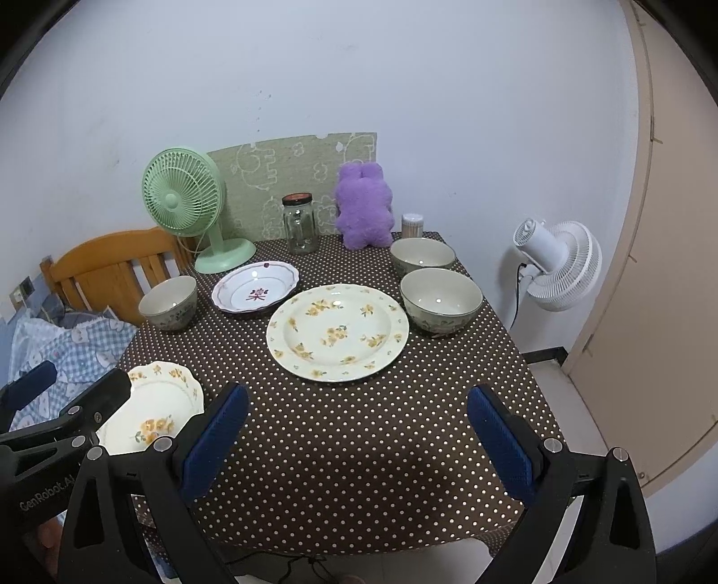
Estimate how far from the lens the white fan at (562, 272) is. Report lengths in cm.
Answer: 61.4 cm
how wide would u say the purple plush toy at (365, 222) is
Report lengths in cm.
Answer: 12.5 cm
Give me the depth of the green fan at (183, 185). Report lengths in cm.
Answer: 43.4 cm
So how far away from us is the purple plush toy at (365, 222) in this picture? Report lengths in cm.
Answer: 62.2 cm
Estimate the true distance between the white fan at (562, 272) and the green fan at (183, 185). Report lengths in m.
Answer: 0.946 m
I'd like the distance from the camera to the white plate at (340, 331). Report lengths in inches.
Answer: 16.8 in
